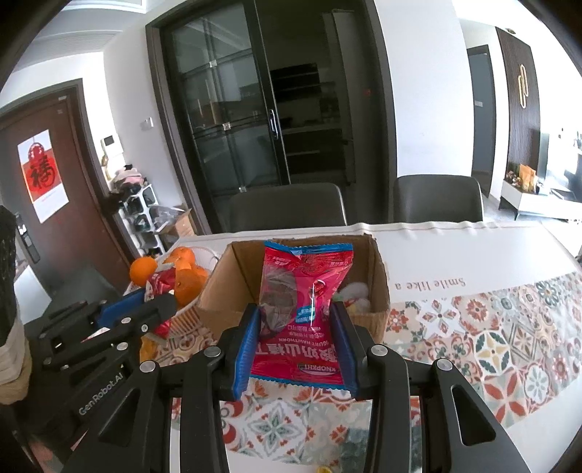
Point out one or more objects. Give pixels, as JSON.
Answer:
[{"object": "bench", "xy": [491, 328]}]

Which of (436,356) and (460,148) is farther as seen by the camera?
(460,148)

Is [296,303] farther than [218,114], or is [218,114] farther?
[218,114]

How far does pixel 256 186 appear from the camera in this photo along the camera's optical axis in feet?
5.259

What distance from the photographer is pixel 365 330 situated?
0.090m

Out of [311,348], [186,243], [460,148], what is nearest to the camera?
[311,348]

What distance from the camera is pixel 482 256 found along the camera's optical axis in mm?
429

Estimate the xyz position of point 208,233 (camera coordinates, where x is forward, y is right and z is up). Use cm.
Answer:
(185.9, -75.0, 15.4)

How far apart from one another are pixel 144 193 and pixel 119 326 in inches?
73.50

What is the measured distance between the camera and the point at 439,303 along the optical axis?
36.1 cm

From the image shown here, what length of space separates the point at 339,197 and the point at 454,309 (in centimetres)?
43.7

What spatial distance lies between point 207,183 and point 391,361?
5.975 ft

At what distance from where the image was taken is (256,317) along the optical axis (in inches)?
4.16

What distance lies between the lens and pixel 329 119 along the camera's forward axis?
2836mm

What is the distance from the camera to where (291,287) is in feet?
0.357

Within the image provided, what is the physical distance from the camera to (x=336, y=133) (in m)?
2.826

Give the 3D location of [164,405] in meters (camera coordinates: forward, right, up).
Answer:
(0.054, -0.045, -0.054)

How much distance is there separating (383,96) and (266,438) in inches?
60.59
